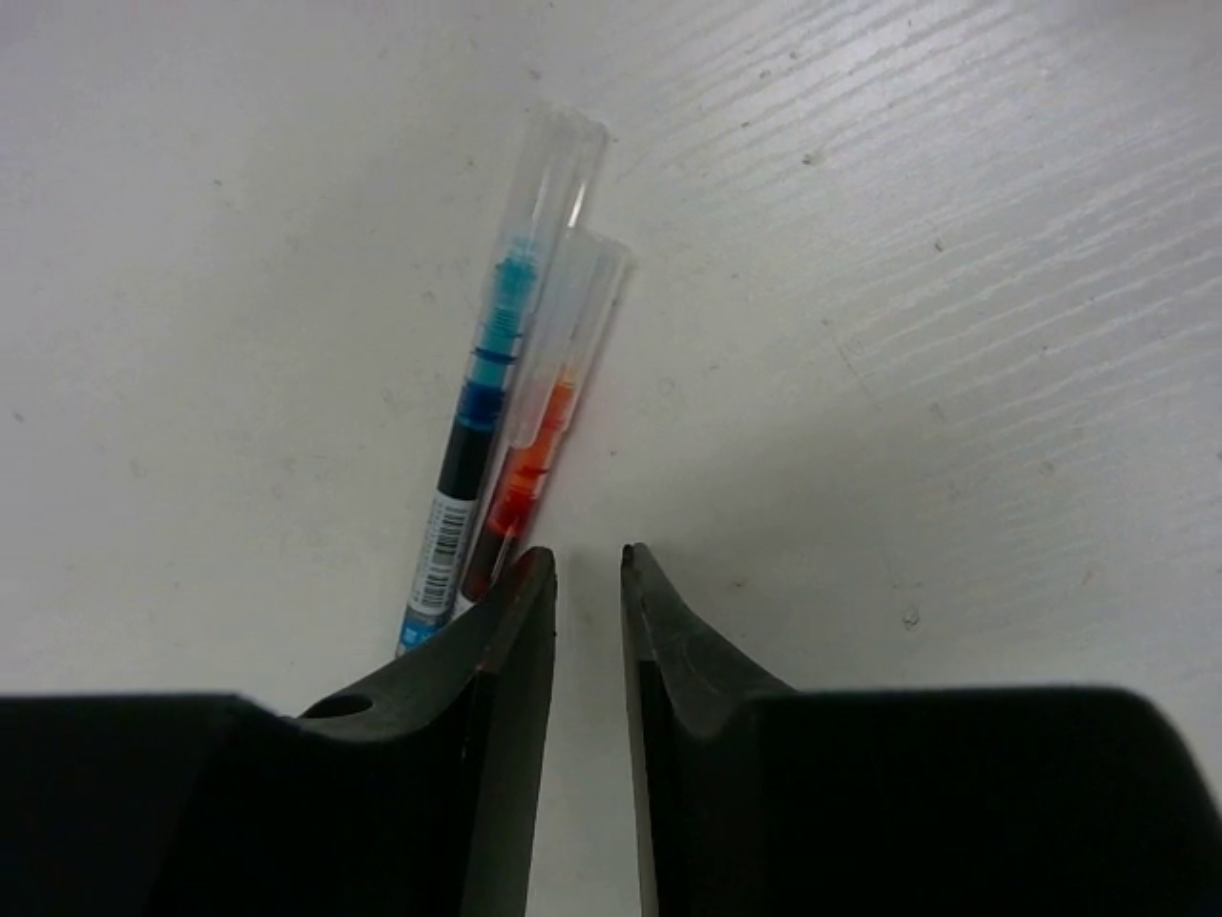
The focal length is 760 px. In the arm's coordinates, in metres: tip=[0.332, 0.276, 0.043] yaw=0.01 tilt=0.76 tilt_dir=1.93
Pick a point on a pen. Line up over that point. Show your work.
Pen: at (562, 151)
Where the gripper would land: (615, 539)
Error right in the picture: about -0.008 m
Error up in the picture: about 0.080 m
Picture right, in the arm's axes = (cos(yaw), sin(yaw)) = (cos(0.01), sin(0.01)) = (1.000, 0.010)
Picture up, in the arm's axes = (-sin(yaw), cos(yaw)) = (-0.010, 1.000)
Move = error right * picture right + error up * picture up = -0.008 * (1.000, 0.010) + 0.080 * (-0.010, 1.000) = (-0.009, 0.080) m
Target = tip + move = (0.332, 0.276) + (-0.009, 0.080) = (0.323, 0.356) m
Distance to move = sqrt((-0.009)^2 + 0.080^2) = 0.081 m
Lined up before the move (within 0.02 m)? 0.081 >= 0.02, so no
